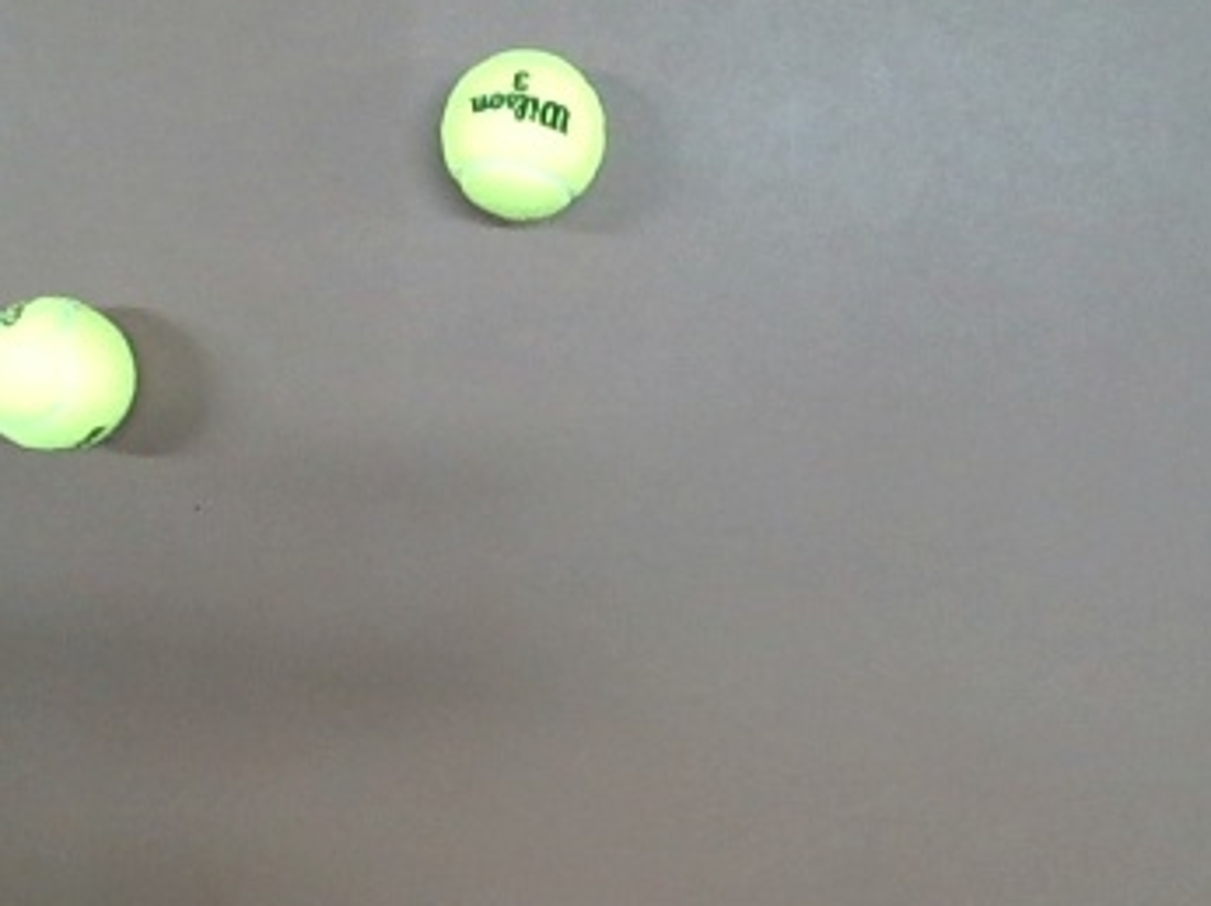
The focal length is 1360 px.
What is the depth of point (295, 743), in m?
0.669
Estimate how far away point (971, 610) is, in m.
0.644
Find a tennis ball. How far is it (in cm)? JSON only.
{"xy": [523, 124], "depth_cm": 54.2}
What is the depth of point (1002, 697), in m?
0.654
